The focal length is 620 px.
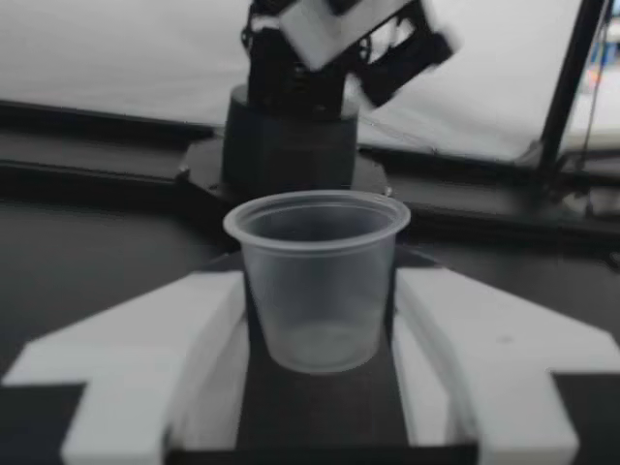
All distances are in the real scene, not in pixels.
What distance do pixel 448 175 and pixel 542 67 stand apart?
19.0 centimetres

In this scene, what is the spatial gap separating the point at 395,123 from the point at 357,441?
578 mm

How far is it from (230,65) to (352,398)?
601mm

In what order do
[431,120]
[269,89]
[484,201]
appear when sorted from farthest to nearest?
[431,120], [484,201], [269,89]

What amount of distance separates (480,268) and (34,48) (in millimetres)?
623

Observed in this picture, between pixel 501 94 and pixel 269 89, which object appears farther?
pixel 501 94

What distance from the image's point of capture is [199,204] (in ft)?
1.700

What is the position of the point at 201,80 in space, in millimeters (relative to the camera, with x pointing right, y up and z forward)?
(-173, 202, 842)

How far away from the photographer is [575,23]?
0.663 metres

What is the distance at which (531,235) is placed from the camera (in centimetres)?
56.5

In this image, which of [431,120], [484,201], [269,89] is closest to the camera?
[269,89]

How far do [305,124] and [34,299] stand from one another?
0.235m

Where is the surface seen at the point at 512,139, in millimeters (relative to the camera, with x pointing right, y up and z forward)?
(233, 115, 785)

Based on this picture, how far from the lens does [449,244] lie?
540mm

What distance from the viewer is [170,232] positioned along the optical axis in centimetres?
49.2

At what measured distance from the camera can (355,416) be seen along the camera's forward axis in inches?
13.50

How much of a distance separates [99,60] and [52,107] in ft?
0.486

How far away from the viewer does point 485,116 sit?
79.0 centimetres

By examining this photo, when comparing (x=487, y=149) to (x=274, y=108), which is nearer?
(x=274, y=108)

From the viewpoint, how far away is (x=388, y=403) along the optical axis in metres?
0.355

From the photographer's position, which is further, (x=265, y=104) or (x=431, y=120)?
(x=431, y=120)

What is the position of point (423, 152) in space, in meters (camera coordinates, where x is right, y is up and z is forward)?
(0.108, 0.088, 0.709)

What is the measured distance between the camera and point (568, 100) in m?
0.691
